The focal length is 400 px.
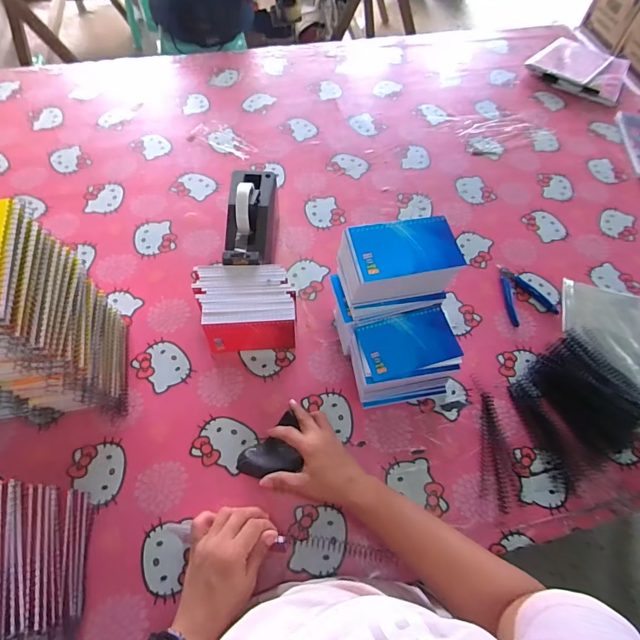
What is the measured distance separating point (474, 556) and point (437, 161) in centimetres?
74.1

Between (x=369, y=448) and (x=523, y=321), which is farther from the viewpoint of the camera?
(x=523, y=321)

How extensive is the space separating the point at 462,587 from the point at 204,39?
75.93 inches

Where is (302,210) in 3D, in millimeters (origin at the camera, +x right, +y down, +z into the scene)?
(-34, -214, 775)

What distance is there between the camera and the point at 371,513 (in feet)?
1.493

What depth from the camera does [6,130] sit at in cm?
84.8

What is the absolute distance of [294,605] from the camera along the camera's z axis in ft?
1.187

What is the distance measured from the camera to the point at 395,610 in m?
0.273

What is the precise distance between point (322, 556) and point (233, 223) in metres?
0.493

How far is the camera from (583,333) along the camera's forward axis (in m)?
0.654

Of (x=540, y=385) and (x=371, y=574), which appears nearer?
(x=371, y=574)

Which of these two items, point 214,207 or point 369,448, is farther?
point 214,207

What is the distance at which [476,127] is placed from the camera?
928 mm

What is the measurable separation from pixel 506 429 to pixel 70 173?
36.19 inches

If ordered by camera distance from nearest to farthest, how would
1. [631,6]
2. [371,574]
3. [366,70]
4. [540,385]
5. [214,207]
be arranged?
[371,574], [540,385], [214,207], [366,70], [631,6]

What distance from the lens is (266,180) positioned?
2.236 ft

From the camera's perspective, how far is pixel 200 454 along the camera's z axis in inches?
21.66

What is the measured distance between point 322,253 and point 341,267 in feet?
0.586

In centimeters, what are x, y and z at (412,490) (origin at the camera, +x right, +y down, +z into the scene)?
(12.5, 23.0, 53.7)

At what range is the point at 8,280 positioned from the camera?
35.3 centimetres

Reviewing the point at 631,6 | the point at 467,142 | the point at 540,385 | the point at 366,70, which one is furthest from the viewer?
the point at 631,6

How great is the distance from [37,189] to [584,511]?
1.067 m

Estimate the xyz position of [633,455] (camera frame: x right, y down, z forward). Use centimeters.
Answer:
(44.2, 19.1, 56.0)
